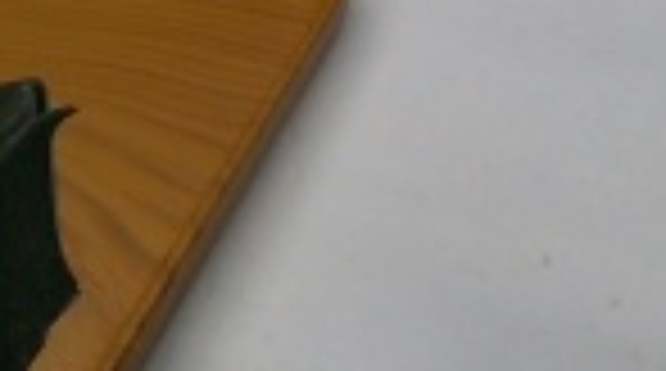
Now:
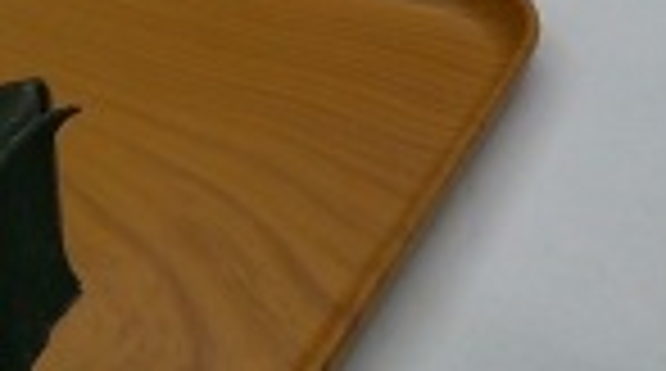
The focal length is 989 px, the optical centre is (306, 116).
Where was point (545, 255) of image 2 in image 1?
[369, 191]
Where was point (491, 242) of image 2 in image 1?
[315, 184]
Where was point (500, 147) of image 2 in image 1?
[324, 91]
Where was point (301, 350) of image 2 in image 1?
[126, 314]
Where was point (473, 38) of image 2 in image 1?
out of view
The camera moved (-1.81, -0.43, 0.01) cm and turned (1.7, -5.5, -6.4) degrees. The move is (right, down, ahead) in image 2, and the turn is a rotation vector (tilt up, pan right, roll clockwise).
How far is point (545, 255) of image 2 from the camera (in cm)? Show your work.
In image 1: (369, 191)
Lens distortion: small
With the camera's turn undone = (369, 191) rotated by (-1.7, 5.5, 6.4) degrees = (455, 233)
Disparity in x = 455 - 545 = -90 px
Pixels from centre = 455 - 306 = 149 px
Depth = (focal length * move right - pixels from centre * move ahead) / disparity = (989 * (-1.81) - 149 * 0.01) / (-90) = (-1790.09 - 1.49) / (-90) = -1791.58 / (-90) = 19.9 cm
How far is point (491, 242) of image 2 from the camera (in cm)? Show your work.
In image 1: (315, 184)
Lens distortion: small
With the camera's turn undone = (315, 184) rotated by (-1.7, 5.5, 6.4) degrees = (401, 220)
Disparity in x = 401 - 491 = -90 px
Pixels from centre = 401 - 306 = 95 px
Depth = (focal length * move right - pixels from centre * move ahead) / disparity = (989 * (-1.81) - 95 * 0.01) / (-90) = (-1790.09 - 0.95) / (-90) = -1791.04 / (-90) = 19.9 cm
